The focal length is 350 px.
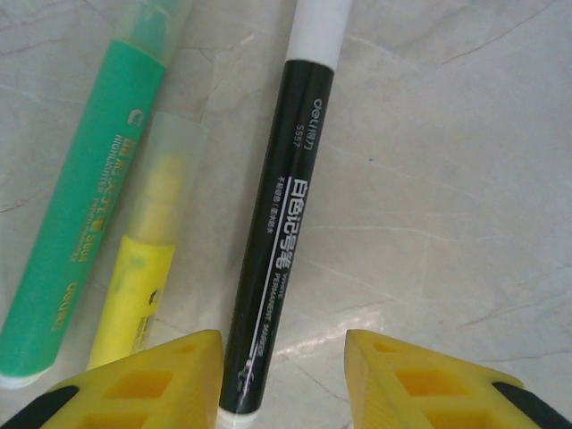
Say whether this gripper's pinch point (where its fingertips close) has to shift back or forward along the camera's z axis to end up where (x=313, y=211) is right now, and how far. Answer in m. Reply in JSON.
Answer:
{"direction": "forward", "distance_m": 0.023}

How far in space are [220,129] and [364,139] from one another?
47 millimetres

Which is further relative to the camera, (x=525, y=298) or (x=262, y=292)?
(x=525, y=298)

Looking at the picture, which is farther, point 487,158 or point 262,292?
point 487,158

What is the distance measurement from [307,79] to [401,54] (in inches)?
1.56

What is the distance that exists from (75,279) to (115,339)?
0.020 m

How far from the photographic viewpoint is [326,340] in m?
0.125

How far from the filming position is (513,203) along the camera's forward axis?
0.130 metres

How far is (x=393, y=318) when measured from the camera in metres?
0.129

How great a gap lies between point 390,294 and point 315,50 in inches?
3.37

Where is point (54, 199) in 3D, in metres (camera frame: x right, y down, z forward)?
(-0.059, -0.004, 0.091)

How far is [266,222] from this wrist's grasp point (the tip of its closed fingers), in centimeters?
3.5

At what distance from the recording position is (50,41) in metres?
0.094

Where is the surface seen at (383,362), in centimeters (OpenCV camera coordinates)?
(2.1, 3.0, 7.1)

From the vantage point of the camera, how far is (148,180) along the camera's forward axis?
9.8 cm

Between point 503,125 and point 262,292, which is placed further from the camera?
point 503,125

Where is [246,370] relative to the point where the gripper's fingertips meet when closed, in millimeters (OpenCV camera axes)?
(-11, 11, 11)

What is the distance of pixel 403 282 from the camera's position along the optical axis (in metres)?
0.127

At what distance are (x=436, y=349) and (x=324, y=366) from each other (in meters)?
0.045

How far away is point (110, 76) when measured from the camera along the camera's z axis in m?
0.086

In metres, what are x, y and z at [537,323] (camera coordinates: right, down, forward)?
(0.105, 0.044, 0.142)

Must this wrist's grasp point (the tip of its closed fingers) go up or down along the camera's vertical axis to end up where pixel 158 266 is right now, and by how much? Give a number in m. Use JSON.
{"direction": "up", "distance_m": 0.021}

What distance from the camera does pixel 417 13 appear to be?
0.111 m

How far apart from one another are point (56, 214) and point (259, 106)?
0.209 feet

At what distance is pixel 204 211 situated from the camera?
0.110m
